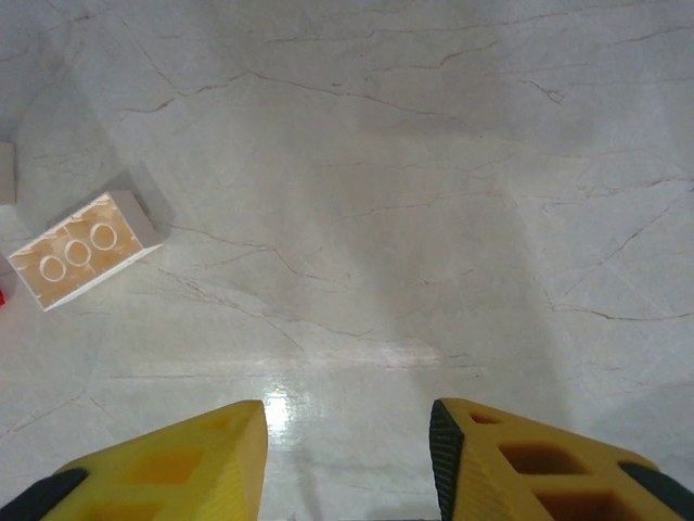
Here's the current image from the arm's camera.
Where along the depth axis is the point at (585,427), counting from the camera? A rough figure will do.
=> 23 centimeters.
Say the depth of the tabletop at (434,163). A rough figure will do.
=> 20 centimeters.
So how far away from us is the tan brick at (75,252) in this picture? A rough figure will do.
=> 20 centimeters.
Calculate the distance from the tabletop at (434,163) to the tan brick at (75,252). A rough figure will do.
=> 18 centimeters.
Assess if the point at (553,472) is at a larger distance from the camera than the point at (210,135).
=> No.
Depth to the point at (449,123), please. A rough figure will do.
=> 20 centimeters.
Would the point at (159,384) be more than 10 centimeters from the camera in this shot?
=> Yes.
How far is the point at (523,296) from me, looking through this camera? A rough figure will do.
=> 21 centimeters.
